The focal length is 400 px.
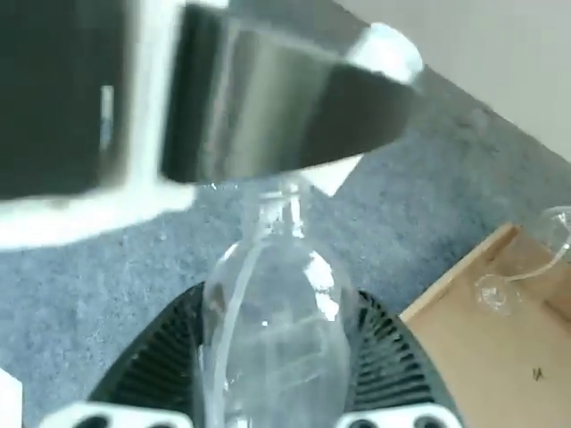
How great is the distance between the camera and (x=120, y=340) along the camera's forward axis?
0.25 metres

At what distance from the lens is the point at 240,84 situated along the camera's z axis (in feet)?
0.20

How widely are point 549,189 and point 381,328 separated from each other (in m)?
0.39

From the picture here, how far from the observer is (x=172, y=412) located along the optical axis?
0.08m

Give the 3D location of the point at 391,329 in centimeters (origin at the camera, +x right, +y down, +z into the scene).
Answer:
(2.3, 2.8, 9.7)

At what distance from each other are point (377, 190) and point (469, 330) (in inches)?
5.53

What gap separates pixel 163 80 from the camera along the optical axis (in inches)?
2.37

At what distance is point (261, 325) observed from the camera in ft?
0.30

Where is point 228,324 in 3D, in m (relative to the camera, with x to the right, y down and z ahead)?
(-0.016, 0.026, 0.094)

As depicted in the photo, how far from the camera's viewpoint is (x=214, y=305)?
9.8 centimetres

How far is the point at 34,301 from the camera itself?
0.856 feet

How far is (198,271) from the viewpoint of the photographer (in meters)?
0.29

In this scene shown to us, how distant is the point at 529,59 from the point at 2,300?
498 millimetres

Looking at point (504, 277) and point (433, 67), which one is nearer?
point (504, 277)

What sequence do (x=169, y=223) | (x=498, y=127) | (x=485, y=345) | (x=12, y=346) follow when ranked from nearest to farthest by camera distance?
1. (x=12, y=346)
2. (x=485, y=345)
3. (x=169, y=223)
4. (x=498, y=127)

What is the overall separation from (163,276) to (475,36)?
0.41m

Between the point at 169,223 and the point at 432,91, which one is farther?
the point at 432,91

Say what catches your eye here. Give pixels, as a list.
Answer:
- clear rounded plastic bottle (268, 357)
